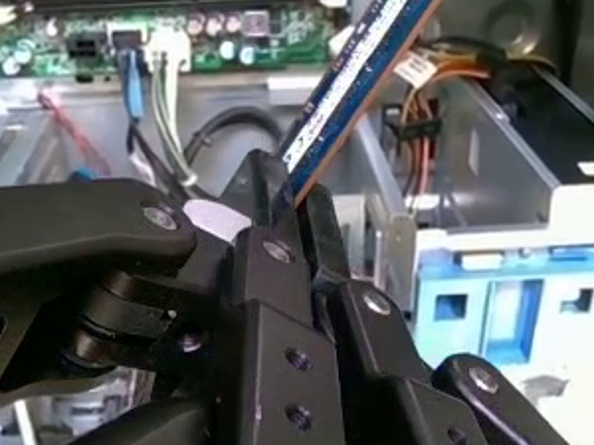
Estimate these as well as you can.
Query: If I'm looking through this camera, how far away is the surface at <317, 400> in cm? Reply in plain English.
Result: The camera's distance to the surface at <317, 400> comes out to 8.9 cm.
Query: Say the depth of the surface at <507, 246>. [cm] Reply in plain English.
Result: The surface at <507, 246> sits 26.6 cm from the camera.
Query: Now determine: the surface at <472, 426> or the surface at <301, 275>, which is farther from the camera? Reply in plain English.
Result: In this photo, of the surface at <472, 426> and the surface at <301, 275>, the more distant one is the surface at <301, 275>.
Query: Please compare the surface at <256, 180> and the surface at <32, 56> and say which is nearer to the camera. Reply in plain English.
Result: Of the surface at <256, 180> and the surface at <32, 56>, nearest the camera position is the surface at <256, 180>.
Query: Tell me if the surface at <495, 228> is nearer to the camera than 40 cm. True or false?
Result: True
Query: Estimate the true distance between the surface at <317, 400> and the surface at <256, 180>. [cm] Reply in plain English.
Result: The 3D distance between the surface at <317, 400> and the surface at <256, 180> comes to 7.1 cm.
